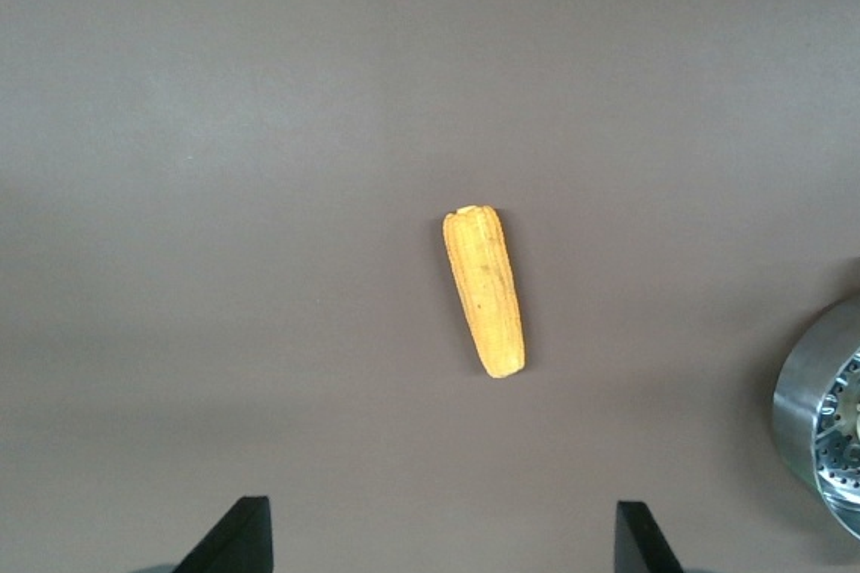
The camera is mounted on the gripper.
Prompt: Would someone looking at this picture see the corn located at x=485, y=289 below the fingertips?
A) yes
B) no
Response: B) no

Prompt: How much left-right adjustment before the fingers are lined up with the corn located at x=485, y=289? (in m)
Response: 0.013 m to the right

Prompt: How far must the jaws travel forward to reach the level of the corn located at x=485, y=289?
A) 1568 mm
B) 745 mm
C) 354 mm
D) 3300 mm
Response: C) 354 mm

